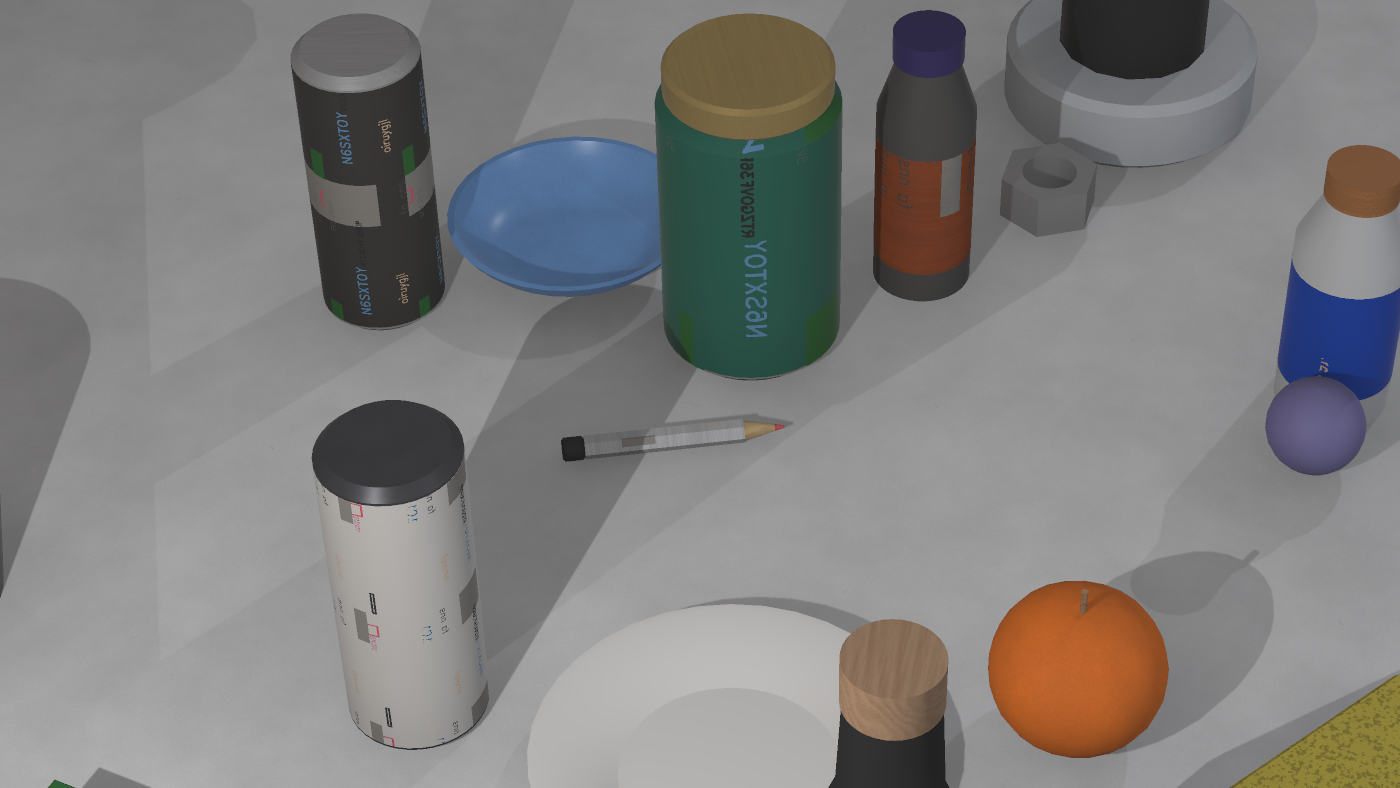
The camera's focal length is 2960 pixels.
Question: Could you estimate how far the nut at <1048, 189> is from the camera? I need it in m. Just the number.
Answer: 1.31

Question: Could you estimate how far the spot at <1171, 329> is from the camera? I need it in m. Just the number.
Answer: 1.27

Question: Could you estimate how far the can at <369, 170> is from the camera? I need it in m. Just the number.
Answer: 1.22

